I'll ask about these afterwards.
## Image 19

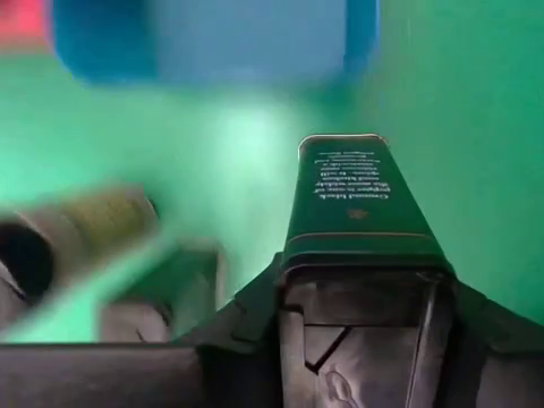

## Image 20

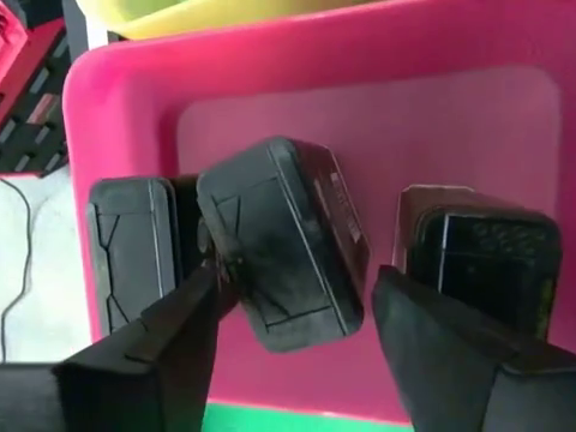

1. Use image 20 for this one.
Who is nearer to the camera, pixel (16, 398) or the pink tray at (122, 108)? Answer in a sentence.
Weighing pixel (16, 398) against the pink tray at (122, 108) for camera distance, the nearer is pixel (16, 398).
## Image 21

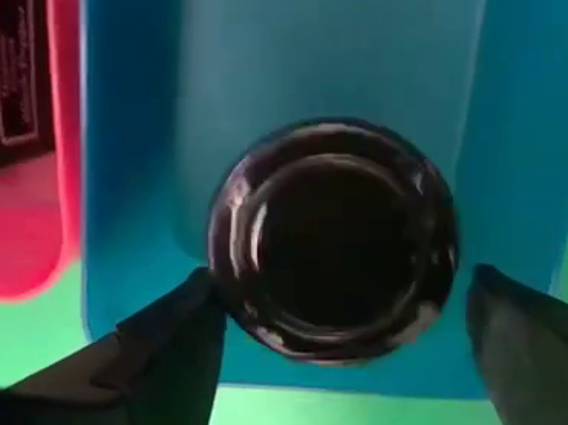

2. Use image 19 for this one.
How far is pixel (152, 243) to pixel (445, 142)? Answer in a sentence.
Going straight from pixel (152, 243) to pixel (445, 142) covers 0.194 metres.
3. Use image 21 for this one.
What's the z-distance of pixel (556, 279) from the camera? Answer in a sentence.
The z-distance from the camera to pixel (556, 279) is 0.137 metres.
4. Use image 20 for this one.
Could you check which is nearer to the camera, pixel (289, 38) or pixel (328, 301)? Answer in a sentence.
Between pixel (289, 38) and pixel (328, 301), the lens is nearest to pixel (328, 301).
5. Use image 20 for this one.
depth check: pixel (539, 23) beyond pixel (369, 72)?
No
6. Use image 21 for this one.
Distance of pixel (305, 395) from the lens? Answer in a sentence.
The distance between the lens and pixel (305, 395) is 0.226 metres.
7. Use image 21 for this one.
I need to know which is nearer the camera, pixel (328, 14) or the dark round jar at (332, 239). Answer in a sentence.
Comparing pixel (328, 14) with the dark round jar at (332, 239), the nearer to the camera is the dark round jar at (332, 239).
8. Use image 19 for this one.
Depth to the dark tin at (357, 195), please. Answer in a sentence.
The distance between the lens and the dark tin at (357, 195) is 0.085 metres.
